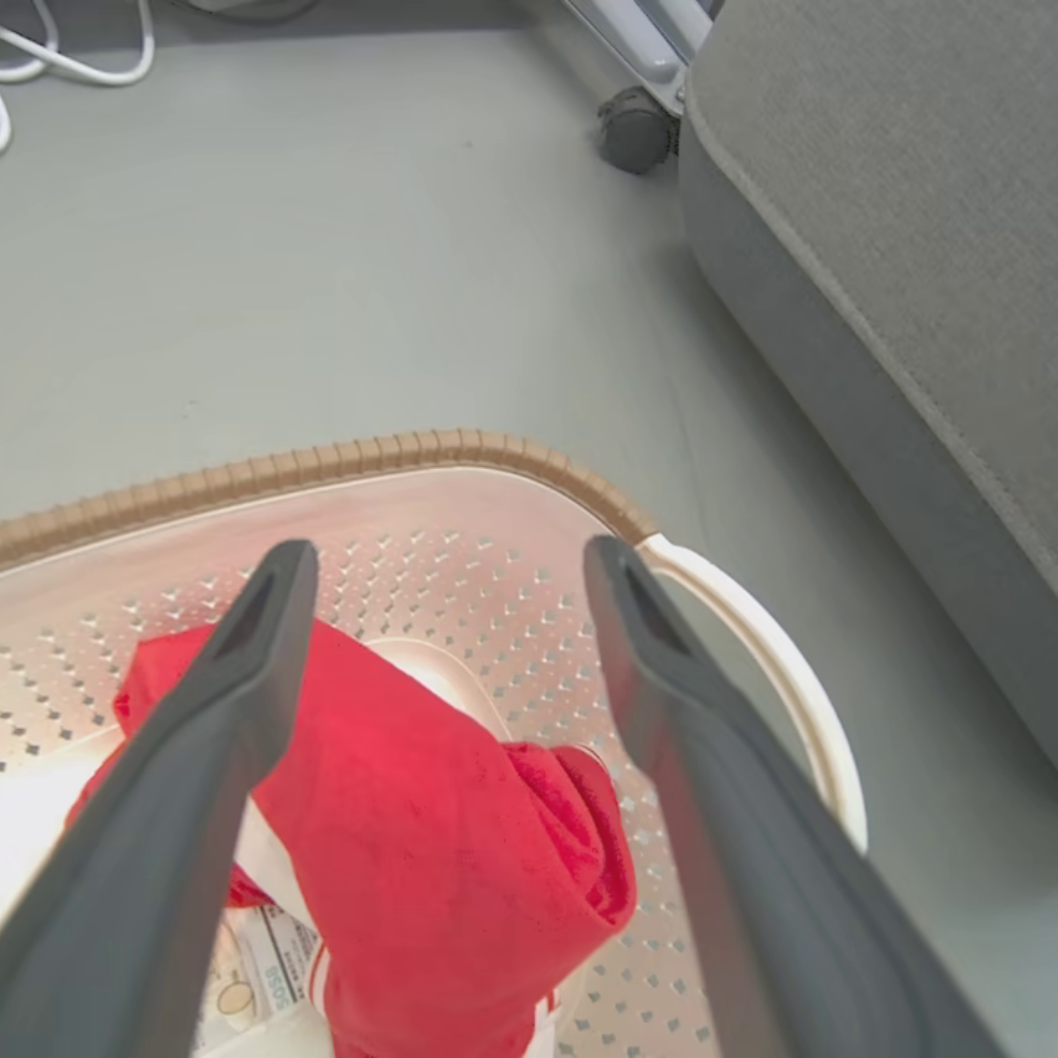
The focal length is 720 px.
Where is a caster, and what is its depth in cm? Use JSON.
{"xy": [635, 128], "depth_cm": 56.2}
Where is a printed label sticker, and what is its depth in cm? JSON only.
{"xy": [256, 983], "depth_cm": 26.8}
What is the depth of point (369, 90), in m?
0.548
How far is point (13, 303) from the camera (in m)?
0.387
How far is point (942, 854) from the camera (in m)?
0.374
